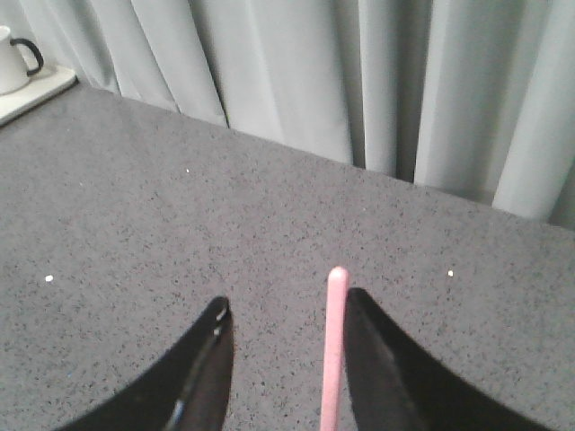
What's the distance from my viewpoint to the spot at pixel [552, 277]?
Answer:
The z-distance from the camera to the spot at pixel [552, 277] is 0.392m.
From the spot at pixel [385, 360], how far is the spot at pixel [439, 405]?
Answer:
The spot at pixel [385, 360] and the spot at pixel [439, 405] are 0.015m apart.
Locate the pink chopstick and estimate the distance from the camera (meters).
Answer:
[332, 351], 0.184m
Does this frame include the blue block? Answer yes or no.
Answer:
no
